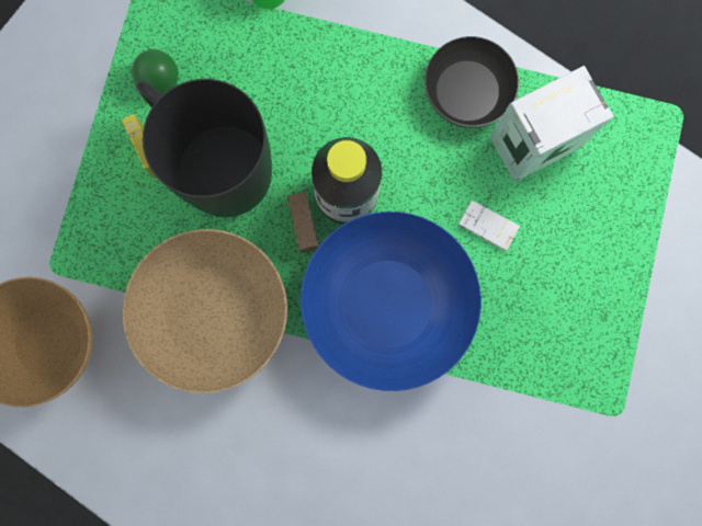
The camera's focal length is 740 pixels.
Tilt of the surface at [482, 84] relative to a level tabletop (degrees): 0°
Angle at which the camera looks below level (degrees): 82°
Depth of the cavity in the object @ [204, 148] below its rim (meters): 0.103 metres
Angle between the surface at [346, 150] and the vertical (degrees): 90°
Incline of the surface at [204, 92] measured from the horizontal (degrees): 89°
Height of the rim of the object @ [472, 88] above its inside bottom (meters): 0.024 metres
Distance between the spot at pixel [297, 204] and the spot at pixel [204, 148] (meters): 0.107 metres
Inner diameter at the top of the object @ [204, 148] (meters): 0.095 metres
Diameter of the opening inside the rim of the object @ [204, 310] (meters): 0.137 metres
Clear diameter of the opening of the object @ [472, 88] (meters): 0.084 metres
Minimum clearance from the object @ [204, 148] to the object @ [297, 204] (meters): 0.020 metres
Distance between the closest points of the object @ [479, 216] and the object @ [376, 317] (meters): 0.036 metres
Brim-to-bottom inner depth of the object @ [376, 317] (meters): 0.047 metres
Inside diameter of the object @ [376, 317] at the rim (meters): 0.153 metres
